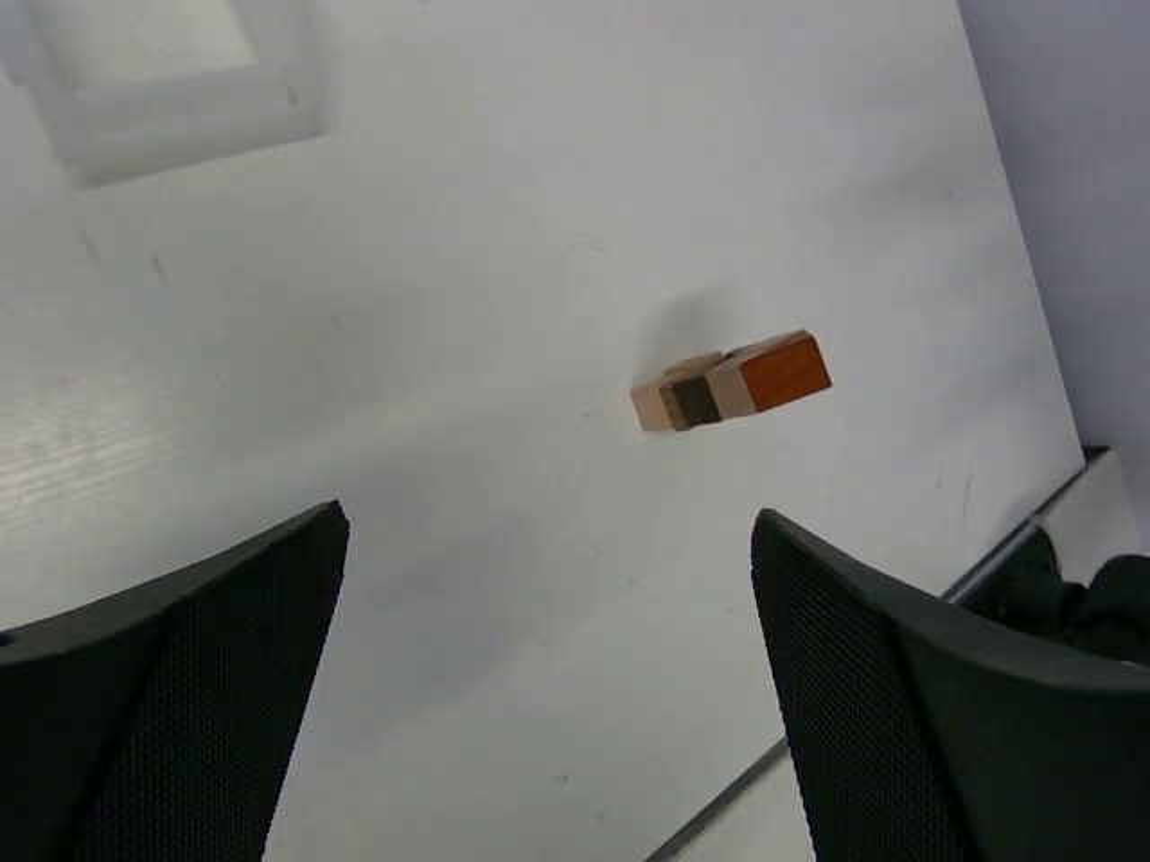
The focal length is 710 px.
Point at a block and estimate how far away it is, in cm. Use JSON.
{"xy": [764, 376], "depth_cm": 38.8}
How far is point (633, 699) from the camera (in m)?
0.456
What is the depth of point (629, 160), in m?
0.485
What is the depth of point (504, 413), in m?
0.423
